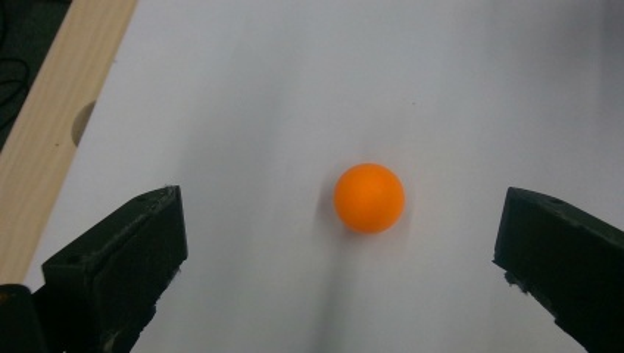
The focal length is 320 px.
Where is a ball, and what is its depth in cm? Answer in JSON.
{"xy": [370, 197], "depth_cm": 16.9}
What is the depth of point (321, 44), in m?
0.241
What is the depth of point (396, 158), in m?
0.211
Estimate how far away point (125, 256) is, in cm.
6.1
